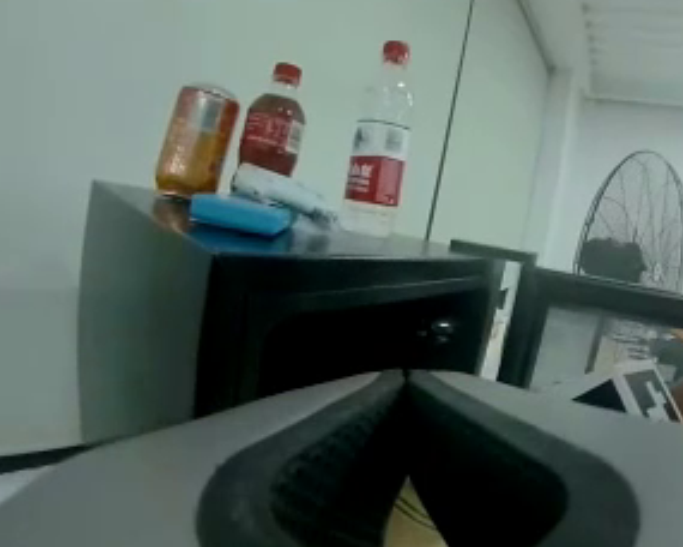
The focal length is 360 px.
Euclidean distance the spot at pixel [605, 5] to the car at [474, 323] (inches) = no car visible
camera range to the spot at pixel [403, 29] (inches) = 40.8
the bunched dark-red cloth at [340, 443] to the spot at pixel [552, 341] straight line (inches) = not in frame
